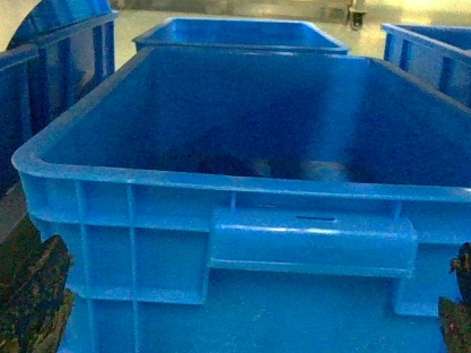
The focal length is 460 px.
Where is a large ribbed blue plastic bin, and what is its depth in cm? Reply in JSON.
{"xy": [237, 34], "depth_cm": 103.6}
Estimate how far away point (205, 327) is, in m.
0.27
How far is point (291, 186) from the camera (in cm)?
22.4
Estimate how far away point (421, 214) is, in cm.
23.0
